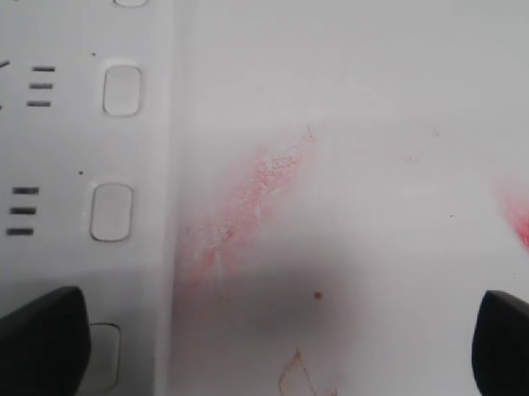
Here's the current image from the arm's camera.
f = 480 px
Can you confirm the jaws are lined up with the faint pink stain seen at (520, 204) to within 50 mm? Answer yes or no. No
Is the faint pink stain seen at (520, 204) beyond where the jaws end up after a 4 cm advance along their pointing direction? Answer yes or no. Yes
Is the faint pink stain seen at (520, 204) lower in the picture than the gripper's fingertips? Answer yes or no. No
